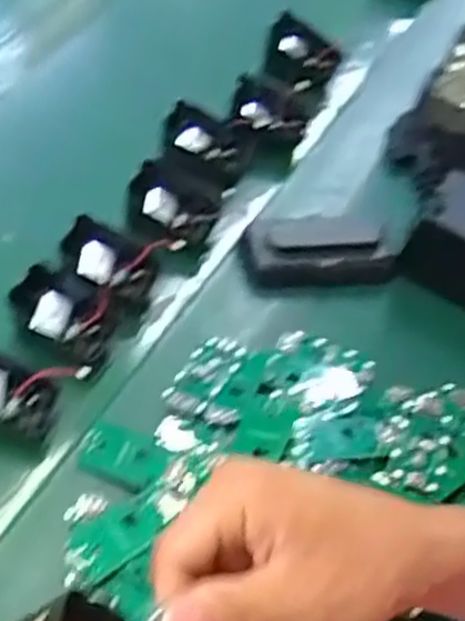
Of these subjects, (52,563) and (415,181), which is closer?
(52,563)

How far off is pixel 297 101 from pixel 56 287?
0.892ft

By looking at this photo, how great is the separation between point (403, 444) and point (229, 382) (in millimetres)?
112

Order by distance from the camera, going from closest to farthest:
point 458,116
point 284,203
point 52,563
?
1. point 52,563
2. point 284,203
3. point 458,116

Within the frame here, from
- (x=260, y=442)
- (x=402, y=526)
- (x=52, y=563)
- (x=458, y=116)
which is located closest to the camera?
(x=402, y=526)

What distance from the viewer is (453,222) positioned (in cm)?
56.2

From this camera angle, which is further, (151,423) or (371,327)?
(371,327)

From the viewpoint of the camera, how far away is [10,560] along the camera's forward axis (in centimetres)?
39.8

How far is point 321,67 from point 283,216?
8.14 inches

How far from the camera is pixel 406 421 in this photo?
492mm

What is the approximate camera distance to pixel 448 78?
0.709 meters

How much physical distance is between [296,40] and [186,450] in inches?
16.06

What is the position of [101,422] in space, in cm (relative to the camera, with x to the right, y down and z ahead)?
(-8.0, 6.9, 47.2)

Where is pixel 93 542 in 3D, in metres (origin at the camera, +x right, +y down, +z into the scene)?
(-0.077, 0.130, 0.423)

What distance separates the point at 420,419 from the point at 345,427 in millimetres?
46

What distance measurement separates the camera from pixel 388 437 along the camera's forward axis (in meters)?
0.486

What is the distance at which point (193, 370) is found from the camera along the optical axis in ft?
1.667

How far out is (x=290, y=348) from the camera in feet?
1.753

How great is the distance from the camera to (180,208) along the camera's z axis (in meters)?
0.593

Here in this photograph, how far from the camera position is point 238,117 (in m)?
0.646

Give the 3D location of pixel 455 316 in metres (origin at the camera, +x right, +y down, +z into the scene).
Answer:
(0.158, 0.007, 0.593)

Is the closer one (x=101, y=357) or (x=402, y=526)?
(x=402, y=526)

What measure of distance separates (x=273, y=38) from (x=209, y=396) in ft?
1.197
